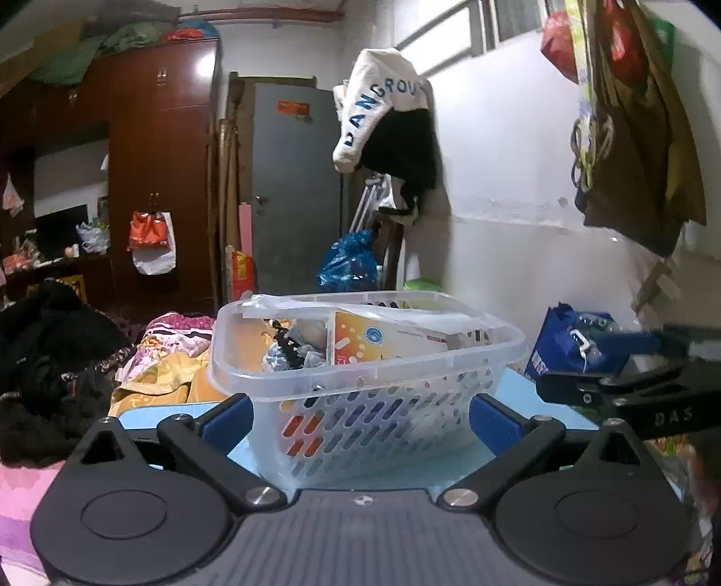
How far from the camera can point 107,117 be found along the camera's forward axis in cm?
151.8

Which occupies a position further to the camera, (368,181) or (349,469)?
(368,181)

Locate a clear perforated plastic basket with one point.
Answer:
(450, 356)

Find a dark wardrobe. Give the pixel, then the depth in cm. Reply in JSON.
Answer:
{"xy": [162, 180], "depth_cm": 185.4}

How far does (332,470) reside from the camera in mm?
272

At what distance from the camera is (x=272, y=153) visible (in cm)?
231.4

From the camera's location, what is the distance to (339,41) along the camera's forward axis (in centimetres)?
226.0

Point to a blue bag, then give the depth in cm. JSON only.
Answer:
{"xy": [572, 347], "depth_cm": 65.5}

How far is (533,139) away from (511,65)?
312 millimetres

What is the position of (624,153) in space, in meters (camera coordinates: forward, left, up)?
(0.385, -0.448, 0.285)

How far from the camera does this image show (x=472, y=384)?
0.927 feet

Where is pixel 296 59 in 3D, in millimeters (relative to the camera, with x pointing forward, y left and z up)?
(2260, 567, 2294)

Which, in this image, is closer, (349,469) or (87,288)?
(349,469)

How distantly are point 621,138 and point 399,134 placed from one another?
1.000 meters

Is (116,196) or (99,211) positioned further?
(99,211)

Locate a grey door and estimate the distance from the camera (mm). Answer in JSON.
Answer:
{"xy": [297, 180], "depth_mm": 2468}

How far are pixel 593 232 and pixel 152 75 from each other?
2672mm

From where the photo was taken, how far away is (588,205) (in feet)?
1.633

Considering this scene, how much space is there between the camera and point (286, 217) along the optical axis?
2.534 m

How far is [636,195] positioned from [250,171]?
2.512 metres

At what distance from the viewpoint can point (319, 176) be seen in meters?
2.526

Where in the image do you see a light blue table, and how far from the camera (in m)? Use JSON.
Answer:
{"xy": [148, 412], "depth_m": 0.342}
